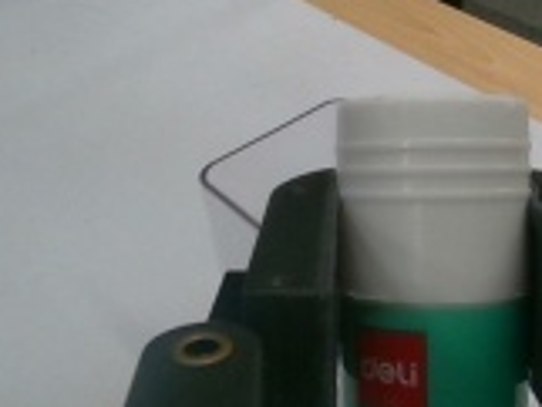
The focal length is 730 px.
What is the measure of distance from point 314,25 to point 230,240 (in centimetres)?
30.6

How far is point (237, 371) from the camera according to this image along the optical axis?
69mm

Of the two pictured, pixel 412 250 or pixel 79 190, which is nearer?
pixel 412 250

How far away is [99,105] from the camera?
44.3cm

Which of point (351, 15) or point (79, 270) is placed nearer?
point (79, 270)

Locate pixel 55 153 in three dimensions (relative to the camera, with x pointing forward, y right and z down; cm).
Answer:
(41.1, -11.4, -2.7)

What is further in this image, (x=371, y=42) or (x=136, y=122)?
(x=371, y=42)

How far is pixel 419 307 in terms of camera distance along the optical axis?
0.287 feet

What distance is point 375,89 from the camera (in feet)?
1.432

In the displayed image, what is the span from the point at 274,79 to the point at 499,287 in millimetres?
375

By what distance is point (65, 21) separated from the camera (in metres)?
0.520

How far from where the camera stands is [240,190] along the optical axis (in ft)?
0.773

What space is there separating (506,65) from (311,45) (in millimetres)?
132

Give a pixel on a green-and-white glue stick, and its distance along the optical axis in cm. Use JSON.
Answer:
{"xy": [429, 361], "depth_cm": 8.7}

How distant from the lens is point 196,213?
1.209 feet

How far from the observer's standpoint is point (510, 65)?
0.476 meters

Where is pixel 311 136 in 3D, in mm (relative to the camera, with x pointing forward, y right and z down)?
(247, 14, -23)

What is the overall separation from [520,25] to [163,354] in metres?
1.862
